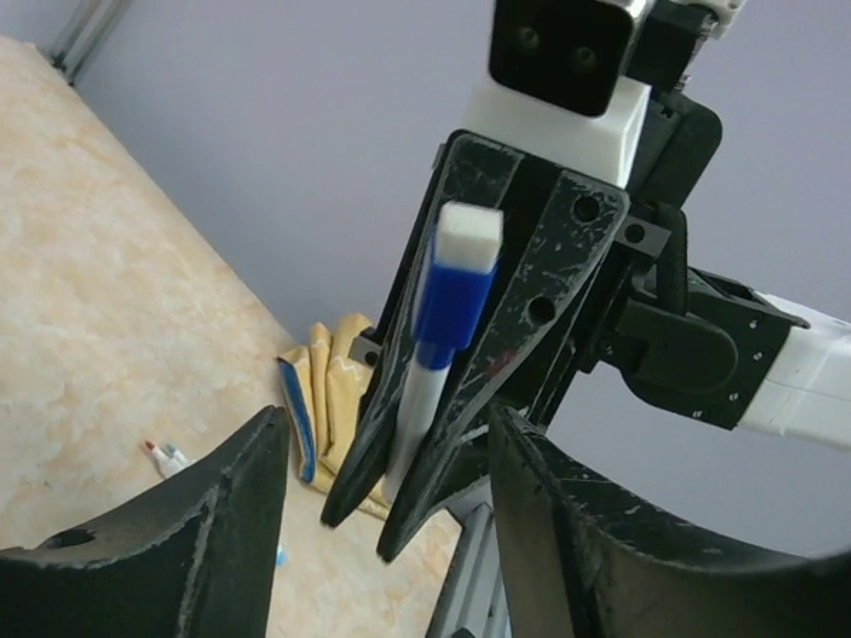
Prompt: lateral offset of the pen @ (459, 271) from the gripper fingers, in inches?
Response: Close to 0.6 in right.

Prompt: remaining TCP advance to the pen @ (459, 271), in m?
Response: 0.017 m in the pointing direction.

